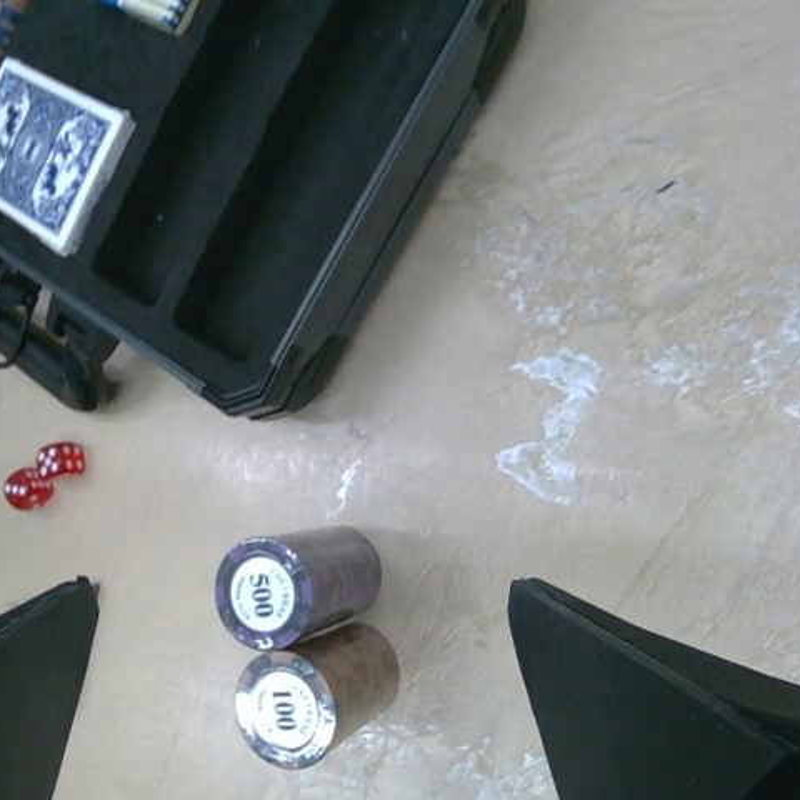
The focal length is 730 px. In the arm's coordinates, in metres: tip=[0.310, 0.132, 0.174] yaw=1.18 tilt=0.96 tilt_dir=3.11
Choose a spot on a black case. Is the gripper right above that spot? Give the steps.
Black case: pixel (302, 107)
Spot straight below the gripper: (484, 548)
Error right in the image: about -0.057 m
Error up in the image: about 0.180 m
Image right, in the arm's axes = (cos(yaw), sin(yaw)) = (cos(1.18), sin(1.18)) = (0.381, 0.925)
Image up, in the arm's axes = (-sin(yaw), cos(yaw)) = (-0.925, 0.381)
Move = error right * image right + error up * image up = -0.057 * (0.381, 0.925) + 0.180 * (-0.925, 0.381) = (-0.188, 0.016) m
Goal = tip + move = (0.310, 0.132) + (-0.188, 0.016) = (0.122, 0.148) m
Length of the move = sqrt((-0.188)^2 + 0.016^2) = 0.189 m
Lined up (within 0.02 m)? 0.189 >= 0.02, so no
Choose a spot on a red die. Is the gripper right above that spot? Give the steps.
Red die: pixel (62, 457)
Spot straight below the gripper: (484, 548)
Error right in the image: about -0.209 m
Error up in the image: about 0.043 m
Image right, in the arm's axes = (cos(yaw), sin(yaw)) = (cos(1.18), sin(1.18)) = (0.381, 0.925)
Image up, in the arm's axes = (-sin(yaw), cos(yaw)) = (-0.925, 0.381)
Move = error right * image right + error up * image up = -0.209 * (0.381, 0.925) + 0.043 * (-0.925, 0.381) = (-0.119, -0.177) m
Goal = tip + move = (0.310, 0.132) + (-0.119, -0.177) = (0.191, -0.045) m
Length of the move = sqrt((-0.119)^2 + (-0.177)^2) = 0.213 m
Lined up (within 0.02 m)? 0.213 >= 0.02, so no
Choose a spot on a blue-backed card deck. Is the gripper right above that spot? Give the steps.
Blue-backed card deck: pixel (47, 137)
Spot straight below the gripper: (484, 548)
Error right in the image: about -0.177 m
Error up in the image: about 0.186 m
Image right, in the arm's axes = (cos(yaw), sin(yaw)) = (cos(1.18), sin(1.18)) = (0.381, 0.925)
Image up, in the arm's axes = (-sin(yaw), cos(yaw)) = (-0.925, 0.381)
Move = error right * image right + error up * image up = -0.177 * (0.381, 0.925) + 0.186 * (-0.925, 0.381) = (-0.239, -0.093) m
Goal = tip + move = (0.310, 0.132) + (-0.239, -0.093) = (0.071, 0.039) m
Length of the move = sqrt((-0.239)^2 + (-0.093)^2) = 0.256 m
Lined up (within 0.02 m)? 0.256 >= 0.02, so no
